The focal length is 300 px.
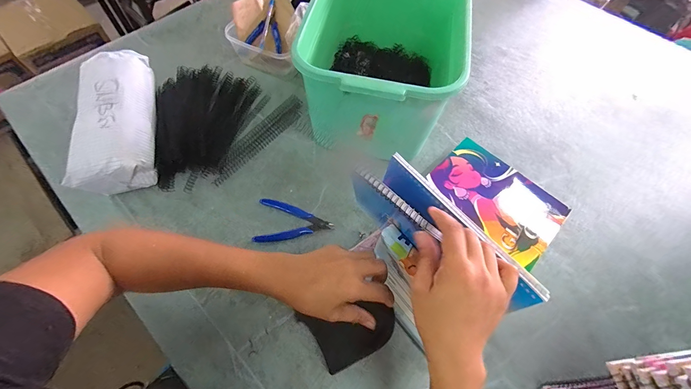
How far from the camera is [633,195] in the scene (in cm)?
53.5

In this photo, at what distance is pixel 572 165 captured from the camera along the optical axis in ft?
1.850

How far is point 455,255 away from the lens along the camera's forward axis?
0.245 meters

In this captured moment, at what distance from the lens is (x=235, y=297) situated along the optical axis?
1.397ft

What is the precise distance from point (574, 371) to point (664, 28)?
7.410 ft

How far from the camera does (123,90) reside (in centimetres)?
50.1

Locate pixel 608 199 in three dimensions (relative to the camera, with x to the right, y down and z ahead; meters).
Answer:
(0.465, 0.008, 0.530)

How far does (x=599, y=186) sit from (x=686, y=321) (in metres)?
0.228

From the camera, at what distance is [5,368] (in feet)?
0.655

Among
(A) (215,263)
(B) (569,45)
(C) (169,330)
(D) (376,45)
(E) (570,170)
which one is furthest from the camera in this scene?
(B) (569,45)

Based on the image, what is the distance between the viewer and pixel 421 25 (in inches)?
23.85

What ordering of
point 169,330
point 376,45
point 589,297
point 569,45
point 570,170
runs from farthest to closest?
point 569,45 > point 376,45 > point 570,170 > point 589,297 > point 169,330

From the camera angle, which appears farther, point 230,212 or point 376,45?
point 376,45

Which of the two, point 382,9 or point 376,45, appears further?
point 376,45

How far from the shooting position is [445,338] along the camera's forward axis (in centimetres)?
23.8

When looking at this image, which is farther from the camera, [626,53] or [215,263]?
[626,53]

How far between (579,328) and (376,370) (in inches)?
11.65

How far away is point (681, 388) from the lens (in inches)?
9.26

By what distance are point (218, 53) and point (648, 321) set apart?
924 millimetres

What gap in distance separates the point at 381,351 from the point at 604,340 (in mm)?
312

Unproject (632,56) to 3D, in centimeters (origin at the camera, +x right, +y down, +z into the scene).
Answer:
(72.3, -34.8, 75.4)

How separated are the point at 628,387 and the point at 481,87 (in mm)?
553

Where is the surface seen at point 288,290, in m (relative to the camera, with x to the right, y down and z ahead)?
(-0.055, 0.094, 0.293)
